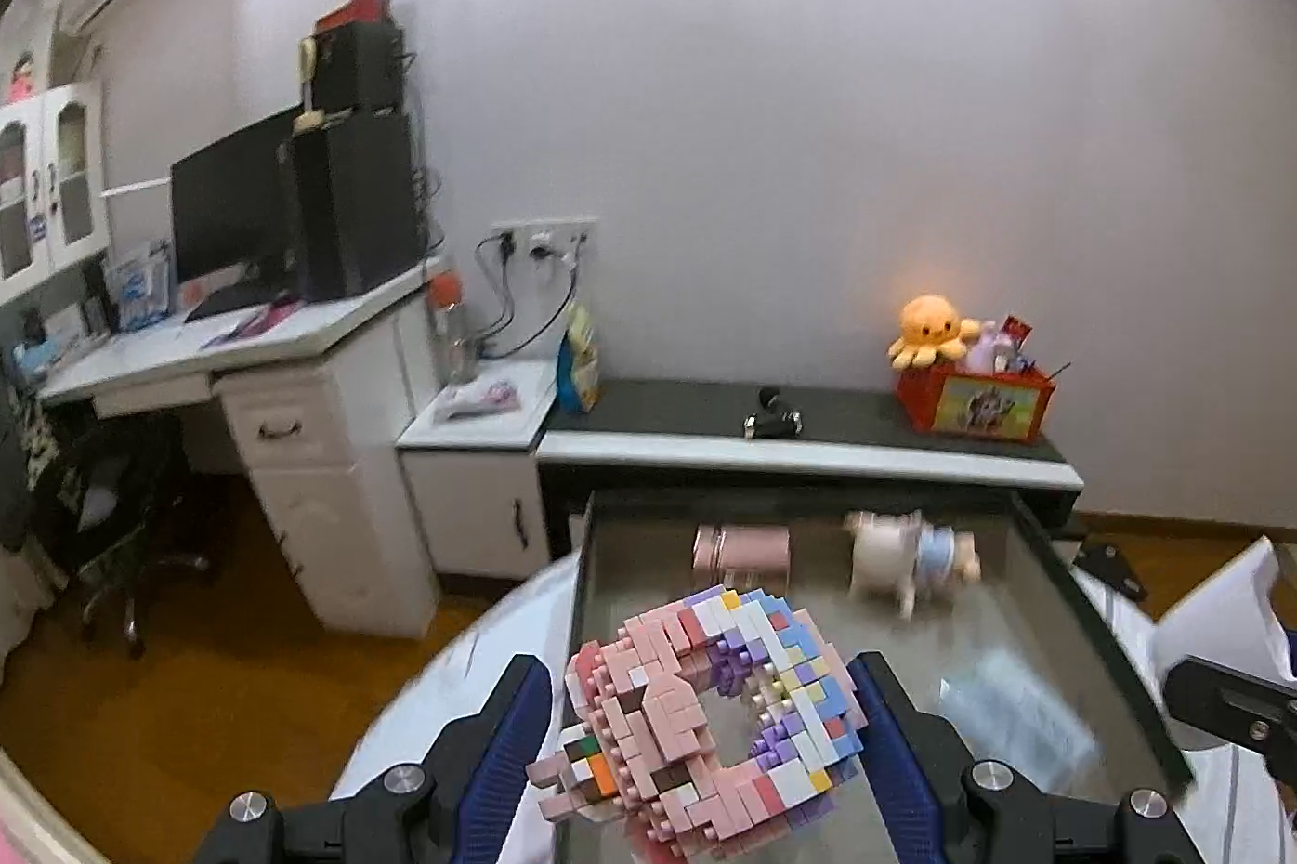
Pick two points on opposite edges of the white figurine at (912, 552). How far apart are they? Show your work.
Physical size ~ 5.7 cm
Edge pixels: (912, 513), (914, 609)
Size in pixels = sqrt((914 - 912)**2 + (609 - 513)**2) = 96 px
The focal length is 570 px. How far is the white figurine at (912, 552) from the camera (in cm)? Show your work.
Depth = focal length * physical size / size in pixels = 570 * 5.7 / 96 = 33.8 cm
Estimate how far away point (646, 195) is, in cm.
111.7
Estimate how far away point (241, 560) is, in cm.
134.4
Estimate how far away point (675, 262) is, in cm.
120.8
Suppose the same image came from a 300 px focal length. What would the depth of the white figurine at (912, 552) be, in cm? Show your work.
Depth = focal length * physical size / size in pixels = 300 * 5.7 / 96 = 17.8 cm
